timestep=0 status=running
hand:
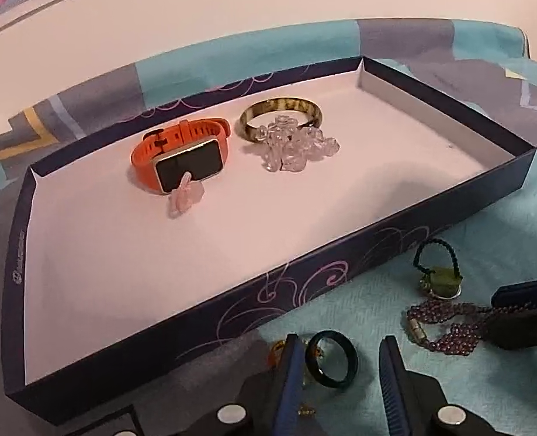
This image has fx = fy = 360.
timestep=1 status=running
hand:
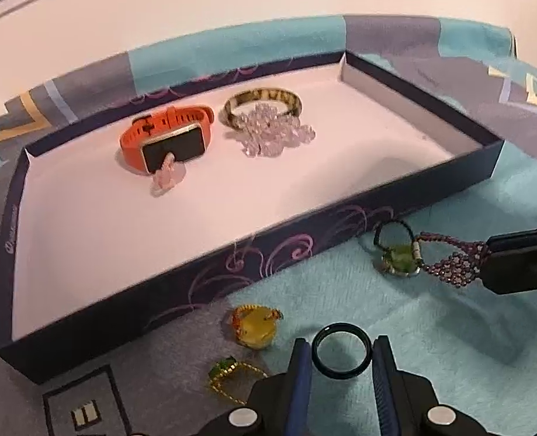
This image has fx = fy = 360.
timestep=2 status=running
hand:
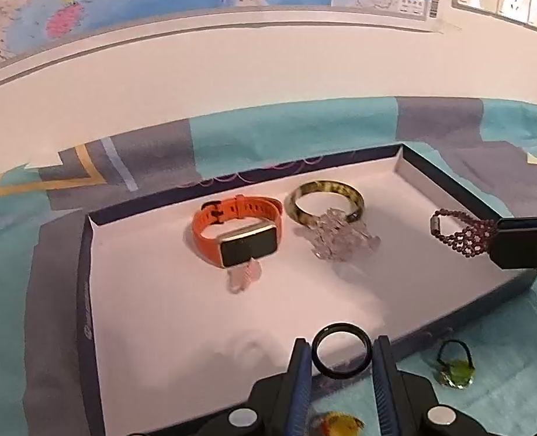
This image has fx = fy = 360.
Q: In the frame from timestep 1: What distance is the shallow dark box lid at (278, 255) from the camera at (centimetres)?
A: 15.7
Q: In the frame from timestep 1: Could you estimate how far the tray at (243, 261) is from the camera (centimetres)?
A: 14.8
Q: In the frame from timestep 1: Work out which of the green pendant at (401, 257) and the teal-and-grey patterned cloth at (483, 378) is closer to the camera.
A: teal-and-grey patterned cloth
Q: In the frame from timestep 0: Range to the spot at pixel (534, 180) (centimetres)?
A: 19.7
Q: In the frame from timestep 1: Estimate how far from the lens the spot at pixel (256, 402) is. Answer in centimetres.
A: 8.8
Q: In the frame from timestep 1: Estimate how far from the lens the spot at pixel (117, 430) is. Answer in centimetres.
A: 11.6
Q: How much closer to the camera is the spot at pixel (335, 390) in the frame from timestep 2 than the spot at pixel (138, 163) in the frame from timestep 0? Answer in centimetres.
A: 4.7
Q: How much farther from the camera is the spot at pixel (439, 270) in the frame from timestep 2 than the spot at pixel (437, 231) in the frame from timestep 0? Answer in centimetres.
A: 6.7
